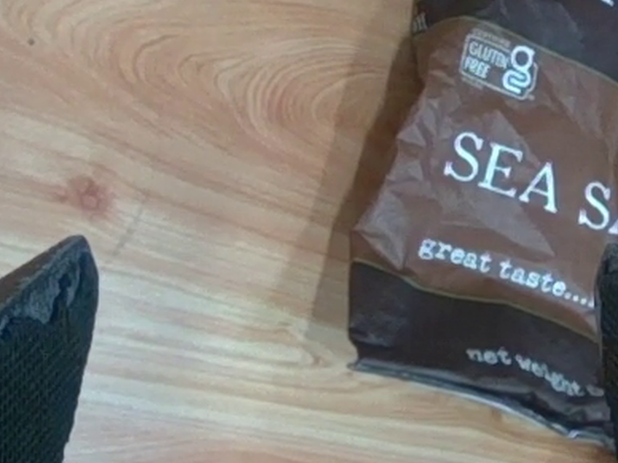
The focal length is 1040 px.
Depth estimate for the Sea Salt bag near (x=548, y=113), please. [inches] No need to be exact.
About 15 inches.
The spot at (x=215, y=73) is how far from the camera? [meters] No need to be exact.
About 0.35 meters.
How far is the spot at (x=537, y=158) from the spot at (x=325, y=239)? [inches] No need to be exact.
About 3 inches.
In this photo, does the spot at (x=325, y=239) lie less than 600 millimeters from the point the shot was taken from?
Yep.
